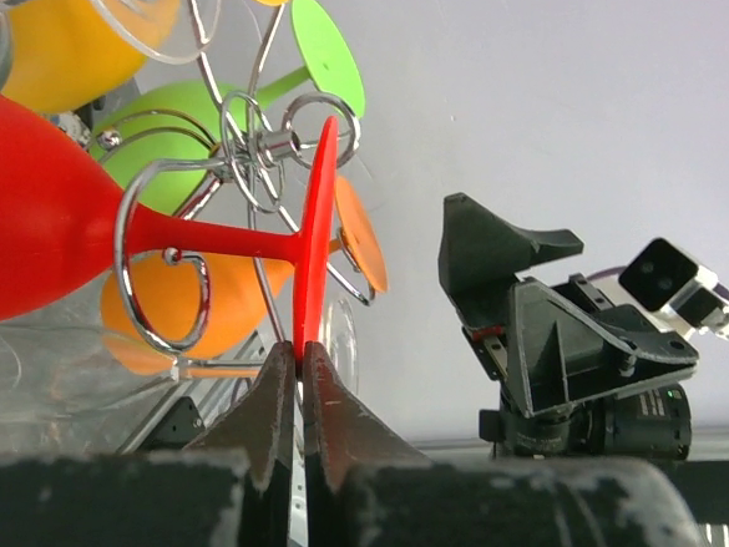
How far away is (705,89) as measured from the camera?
23.13 inches

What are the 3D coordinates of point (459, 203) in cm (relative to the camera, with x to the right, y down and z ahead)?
(5.7, -4.3, 33.8)

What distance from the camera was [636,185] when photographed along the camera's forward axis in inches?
25.21

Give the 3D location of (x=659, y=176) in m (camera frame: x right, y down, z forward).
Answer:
(0.325, -0.108, 0.632)

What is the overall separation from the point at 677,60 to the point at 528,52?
14.3 centimetres

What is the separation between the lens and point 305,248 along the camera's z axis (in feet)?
0.44

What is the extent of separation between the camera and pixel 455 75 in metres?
0.63

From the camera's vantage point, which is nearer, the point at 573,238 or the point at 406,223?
the point at 573,238

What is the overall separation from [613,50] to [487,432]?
422 mm

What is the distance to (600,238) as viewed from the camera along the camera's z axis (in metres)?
0.68

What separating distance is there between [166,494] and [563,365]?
293 mm

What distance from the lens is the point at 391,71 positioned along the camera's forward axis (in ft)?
2.11

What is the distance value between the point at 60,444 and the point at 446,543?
0.54 meters

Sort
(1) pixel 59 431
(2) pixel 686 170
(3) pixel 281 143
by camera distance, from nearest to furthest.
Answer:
1. (3) pixel 281 143
2. (1) pixel 59 431
3. (2) pixel 686 170

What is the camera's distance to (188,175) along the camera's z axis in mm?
337

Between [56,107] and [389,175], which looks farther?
[389,175]

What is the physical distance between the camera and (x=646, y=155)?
2.051ft

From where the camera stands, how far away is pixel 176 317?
32.0cm

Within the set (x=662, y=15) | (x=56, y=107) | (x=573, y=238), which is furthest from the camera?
(x=662, y=15)

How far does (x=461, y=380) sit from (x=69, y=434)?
53.0cm

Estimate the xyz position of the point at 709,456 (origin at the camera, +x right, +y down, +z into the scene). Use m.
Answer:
(0.448, 0.240, 0.744)

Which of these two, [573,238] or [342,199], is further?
[573,238]

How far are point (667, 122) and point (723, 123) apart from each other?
5.1 centimetres
